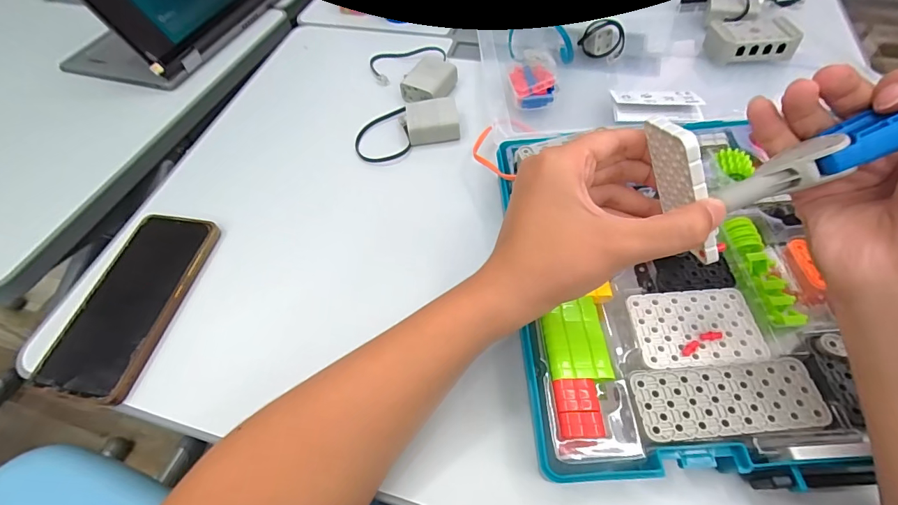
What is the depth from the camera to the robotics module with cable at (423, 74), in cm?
45.9
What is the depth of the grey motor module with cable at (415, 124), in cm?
41.9
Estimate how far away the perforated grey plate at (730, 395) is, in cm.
23.7
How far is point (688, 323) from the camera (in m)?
0.263
